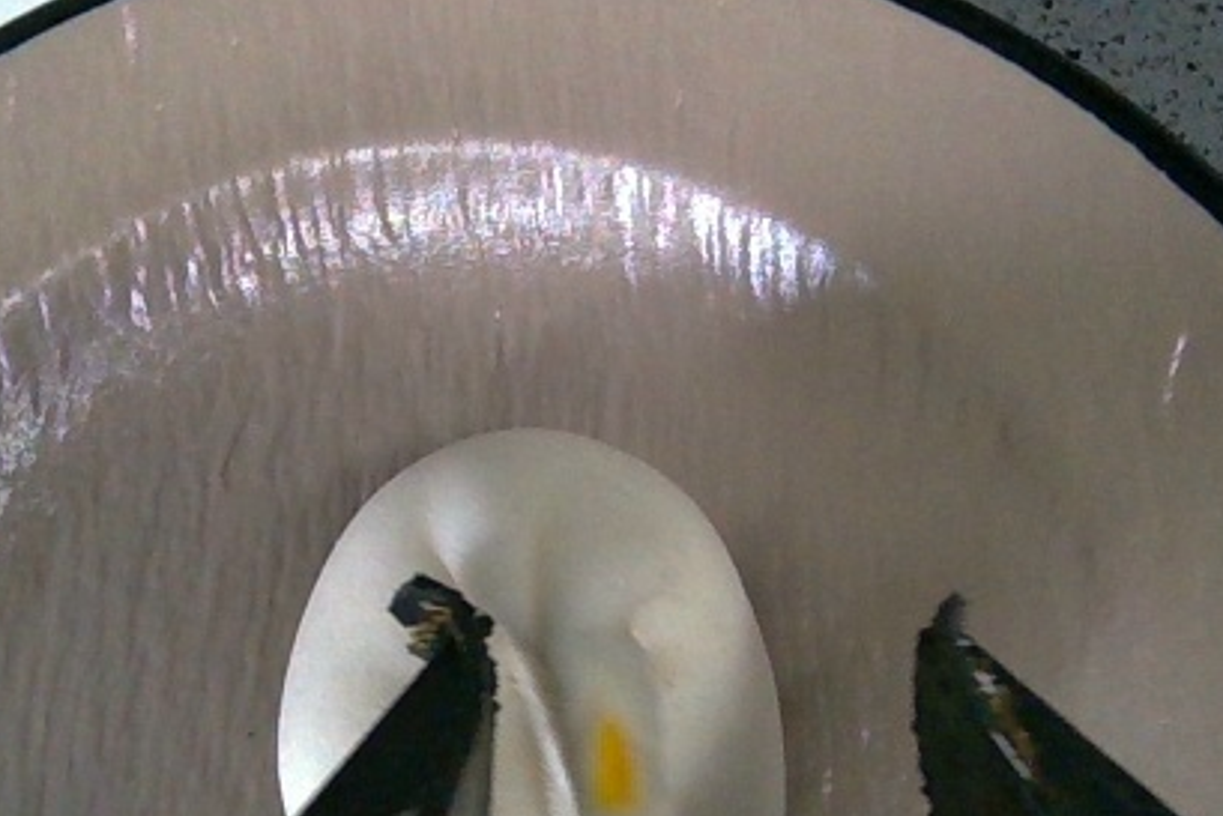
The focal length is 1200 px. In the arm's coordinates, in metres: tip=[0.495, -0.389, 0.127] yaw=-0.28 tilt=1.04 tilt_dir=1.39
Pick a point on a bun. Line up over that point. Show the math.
Bun: pixel (536, 772)
Where the gripper would land: (695, 707)
Error right in the picture ≈ -0.015 m
Error up in the picture ≈ -0.007 m
Picture right, in the arm's axes = (cos(yaw), sin(yaw)) = (cos(-0.28), sin(-0.28)) = (0.961, -0.276)
Picture up, in the arm's axes = (-sin(yaw), cos(yaw)) = (0.276, 0.961)
Move = error right × picture right + error up × picture up = -0.015 × (0.961, -0.276) + (-0.007) × (0.276, 0.961) = (-0.016, -0.003) m
Goal = tip + move = (0.495, -0.389) + (-0.016, -0.003) = (0.479, -0.392) m
Distance to move = √((-0.016)² + (-0.003)²) = 0.016 m
Lined up before moving (within 0.02 m)? 0.016 < 0.02, so yes
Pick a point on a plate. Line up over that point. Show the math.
Plate: pixel (1066, 428)
Where the gripper would land: (695, 707)
Error right in the picture ≈ 0.040 m
Error up in the picture ≈ 0.030 m
Picture right, in the arm's axes = (cos(yaw), sin(yaw)) = (cos(-0.28), sin(-0.28)) = (0.961, -0.276)
Picture up, in the arm's axes = (-sin(yaw), cos(yaw)) = (0.276, 0.961)
Move = error right × picture right + error up × picture up = 0.040 × (0.961, -0.276) + 0.030 × (0.276, 0.961) = (0.047, 0.018) m
Goal = tip + move = (0.495, -0.389) + (0.047, 0.018) = (0.542, -0.371) m
Distance to move = √(0.047² + 0.018²) = 0.050 m
Lined up before moving (within 0.02 m)? 0.050 ≥ 0.02, so no
